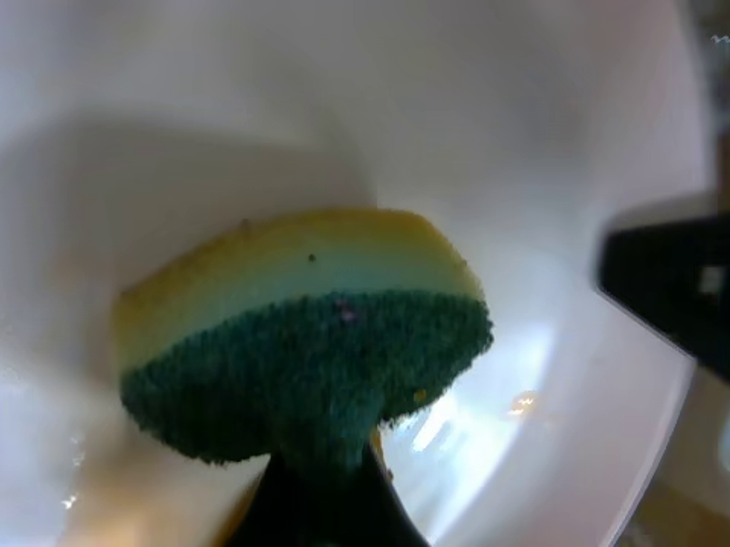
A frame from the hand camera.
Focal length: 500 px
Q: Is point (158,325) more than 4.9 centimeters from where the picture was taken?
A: yes
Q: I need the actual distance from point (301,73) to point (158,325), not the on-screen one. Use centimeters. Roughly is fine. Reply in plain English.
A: Looks like 5 centimeters.
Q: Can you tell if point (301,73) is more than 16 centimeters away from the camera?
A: no
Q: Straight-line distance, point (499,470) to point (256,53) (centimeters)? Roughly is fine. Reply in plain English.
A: They're about 12 centimeters apart.
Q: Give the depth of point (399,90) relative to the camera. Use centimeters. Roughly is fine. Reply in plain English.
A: Somewhere near 10 centimeters.
